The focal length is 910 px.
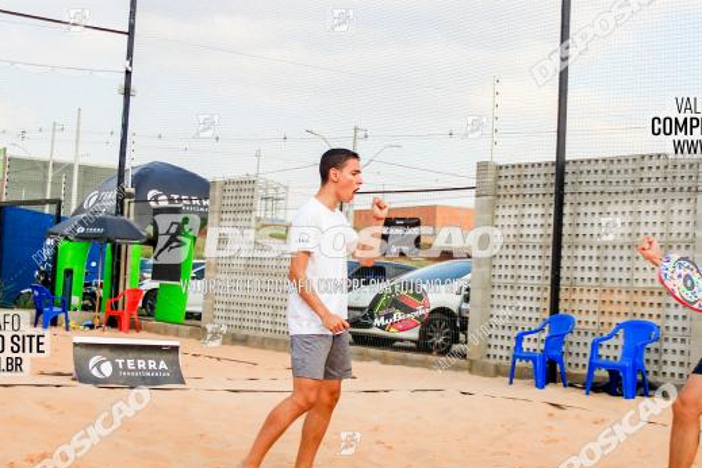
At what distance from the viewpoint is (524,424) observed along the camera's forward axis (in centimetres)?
676

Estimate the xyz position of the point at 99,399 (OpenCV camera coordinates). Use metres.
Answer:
(-1.90, 1.26, 6.80)

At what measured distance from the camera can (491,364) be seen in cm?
1010

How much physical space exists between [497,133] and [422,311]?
9.55 ft

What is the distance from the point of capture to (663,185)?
914cm

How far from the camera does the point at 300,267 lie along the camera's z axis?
14.1 feet

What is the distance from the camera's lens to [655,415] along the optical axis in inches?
298

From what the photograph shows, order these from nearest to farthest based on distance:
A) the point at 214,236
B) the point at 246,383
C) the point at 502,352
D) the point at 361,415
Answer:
the point at 361,415, the point at 246,383, the point at 502,352, the point at 214,236

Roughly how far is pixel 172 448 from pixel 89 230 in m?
9.21

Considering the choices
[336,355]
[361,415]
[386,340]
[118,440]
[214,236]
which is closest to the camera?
[336,355]

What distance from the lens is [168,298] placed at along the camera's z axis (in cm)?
1581

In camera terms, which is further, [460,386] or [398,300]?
[398,300]

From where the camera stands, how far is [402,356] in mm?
11024

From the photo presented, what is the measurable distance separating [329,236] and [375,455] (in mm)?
1719

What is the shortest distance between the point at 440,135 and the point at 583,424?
14.1ft

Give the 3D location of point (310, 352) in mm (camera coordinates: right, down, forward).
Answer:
(-197, 575, 4375)

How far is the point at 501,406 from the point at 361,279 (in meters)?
5.32

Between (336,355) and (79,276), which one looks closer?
(336,355)

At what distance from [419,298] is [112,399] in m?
5.75

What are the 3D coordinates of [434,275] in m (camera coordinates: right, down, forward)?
(1.13, 0.56, 12.17)

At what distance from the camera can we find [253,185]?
1439 centimetres

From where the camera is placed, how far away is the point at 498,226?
10.5 meters

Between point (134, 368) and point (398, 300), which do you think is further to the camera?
point (398, 300)
